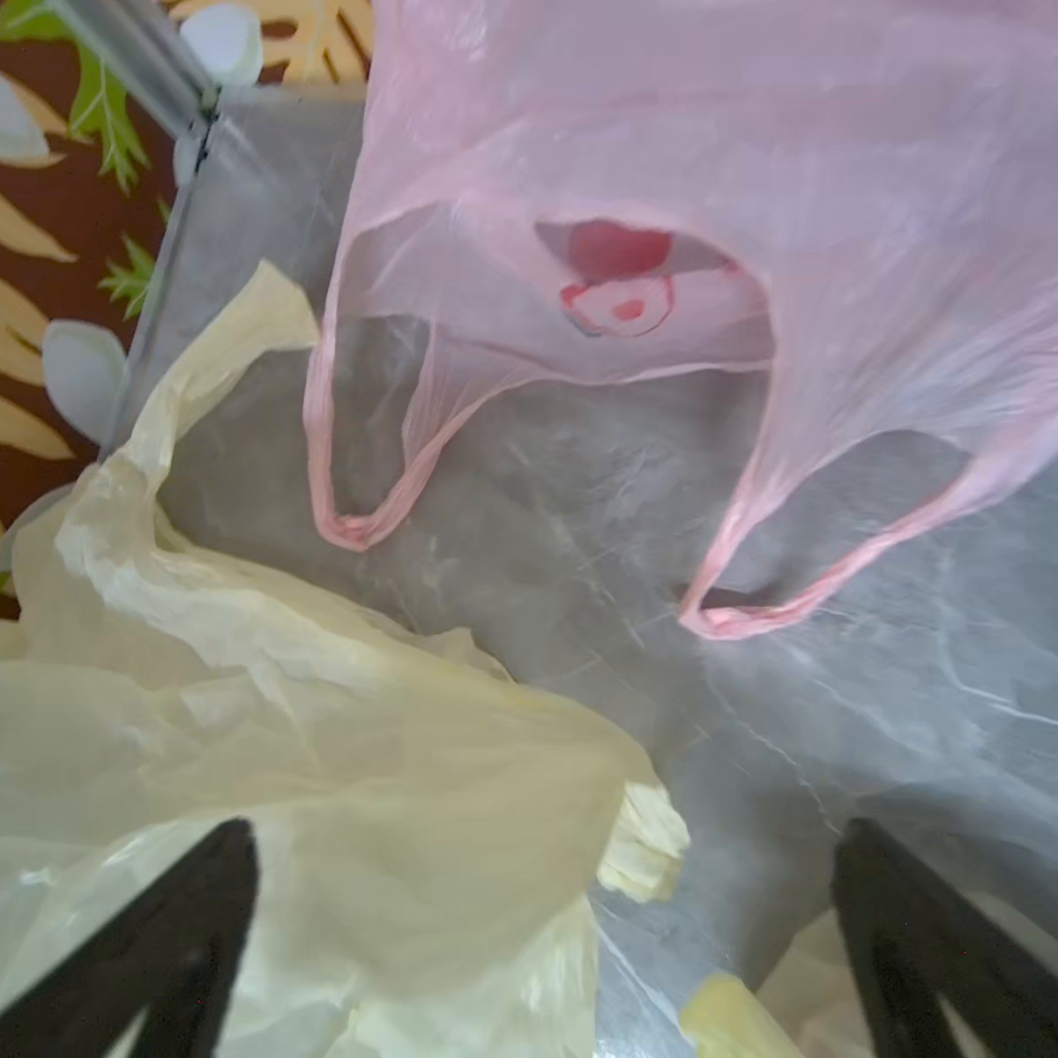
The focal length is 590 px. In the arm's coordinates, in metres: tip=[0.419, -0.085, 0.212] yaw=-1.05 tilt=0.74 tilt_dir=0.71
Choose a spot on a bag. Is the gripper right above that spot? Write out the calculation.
Bag: at (889, 204)
Spot straight below the gripper: (614, 746)
Error right in the image ~ 0.115 m
Error up in the image ~ 0.189 m
Image right, in the arm's axes = (cos(yaw), sin(yaw)) = (cos(-1.05), sin(-1.05)) = (0.498, -0.867)
Image up, in the arm's axes = (-sin(yaw), cos(yaw)) = (0.867, 0.498)
Move = error right * image right + error up * image up = 0.115 * (0.498, -0.867) + 0.189 * (0.867, 0.498) = (0.221, -0.006) m
Goal = tip + move = (0.419, -0.085) + (0.221, -0.006) = (0.640, -0.091) m
Distance to move = sqrt(0.221**2 + (-0.006)**2) = 0.221 m
Lined up (within 0.02 m)? 0.221 >= 0.02, so no
